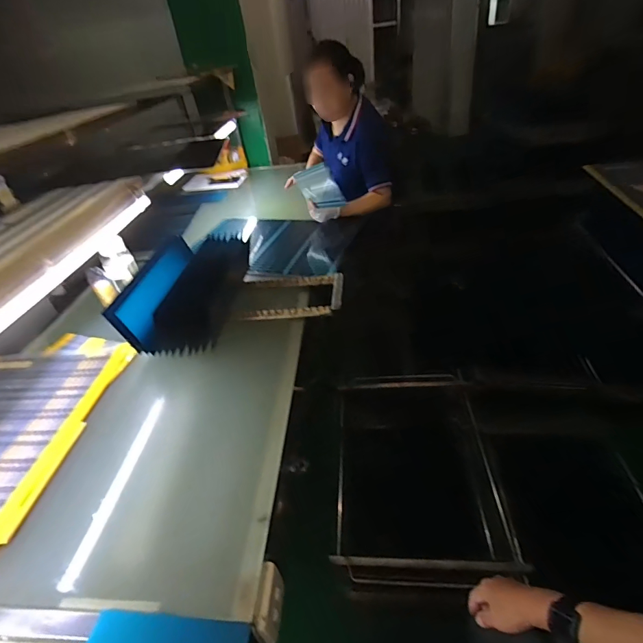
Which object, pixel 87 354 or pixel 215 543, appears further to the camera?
pixel 87 354

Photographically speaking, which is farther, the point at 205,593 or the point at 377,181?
the point at 377,181

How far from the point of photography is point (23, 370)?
100.2cm

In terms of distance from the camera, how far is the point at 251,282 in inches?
47.32

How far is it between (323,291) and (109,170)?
47.40 inches

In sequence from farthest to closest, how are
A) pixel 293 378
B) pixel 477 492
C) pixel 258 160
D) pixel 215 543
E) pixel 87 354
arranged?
pixel 258 160 > pixel 477 492 > pixel 87 354 > pixel 293 378 > pixel 215 543

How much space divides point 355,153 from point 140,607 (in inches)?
56.84

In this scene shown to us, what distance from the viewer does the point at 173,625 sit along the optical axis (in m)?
0.525

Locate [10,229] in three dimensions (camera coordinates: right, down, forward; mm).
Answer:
(-760, -225, 944)

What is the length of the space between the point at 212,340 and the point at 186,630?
0.571 m

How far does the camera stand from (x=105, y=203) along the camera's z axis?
1064mm

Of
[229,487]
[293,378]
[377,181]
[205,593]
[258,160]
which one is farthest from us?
[258,160]

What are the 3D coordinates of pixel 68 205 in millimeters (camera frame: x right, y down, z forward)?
(-667, -305, 1020)

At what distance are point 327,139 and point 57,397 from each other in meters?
1.314

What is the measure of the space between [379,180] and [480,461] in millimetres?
1048

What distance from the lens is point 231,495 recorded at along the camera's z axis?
69.6cm

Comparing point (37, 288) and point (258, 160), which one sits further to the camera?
point (258, 160)

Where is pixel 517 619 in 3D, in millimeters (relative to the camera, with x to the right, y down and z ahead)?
(266, 405, 525)

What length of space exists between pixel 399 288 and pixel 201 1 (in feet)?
5.037

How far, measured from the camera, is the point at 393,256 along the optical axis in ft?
5.883

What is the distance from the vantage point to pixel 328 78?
132.2cm

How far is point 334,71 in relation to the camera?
128.7 centimetres

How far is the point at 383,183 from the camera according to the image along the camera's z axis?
1486 mm
